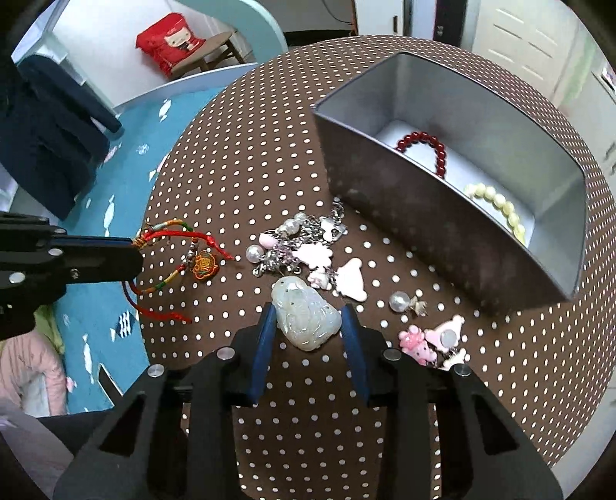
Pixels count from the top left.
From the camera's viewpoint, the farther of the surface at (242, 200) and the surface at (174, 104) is the surface at (174, 104).
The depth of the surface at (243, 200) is 6in.
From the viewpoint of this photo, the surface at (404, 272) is 5in away.
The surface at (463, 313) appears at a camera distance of 5in.
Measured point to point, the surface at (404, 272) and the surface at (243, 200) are 5in apart.
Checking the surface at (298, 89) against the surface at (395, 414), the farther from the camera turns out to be the surface at (298, 89).
